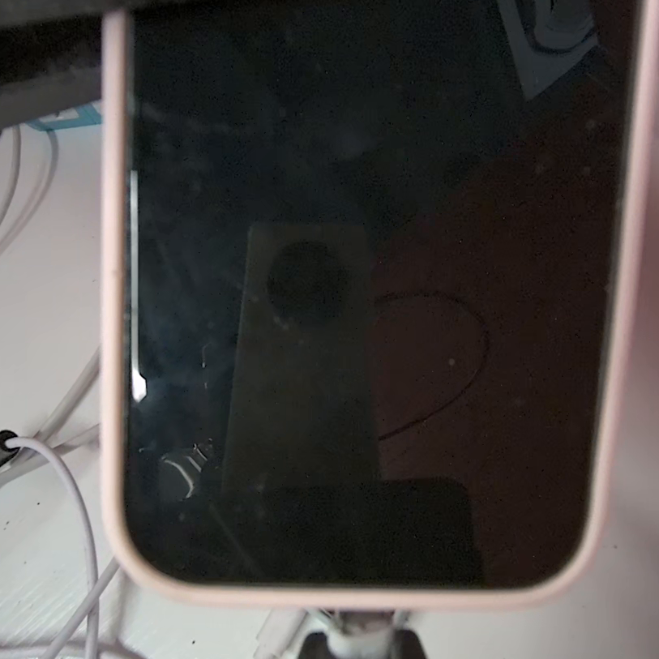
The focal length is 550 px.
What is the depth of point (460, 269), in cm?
7.8
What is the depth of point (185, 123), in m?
0.07
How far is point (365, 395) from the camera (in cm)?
7.9
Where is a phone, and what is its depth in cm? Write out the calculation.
Pixel: (377, 147)
Endpoints: (103, 240), (639, 243)
Size in pixels = sqrt((639 - 103)^2 + (243 - 240)^2) = 536 px
Real size ≈ 7.6 cm
Depth = focal length * real size / size in pixels = 550 * 7.6 / 536 = 7.8 cm
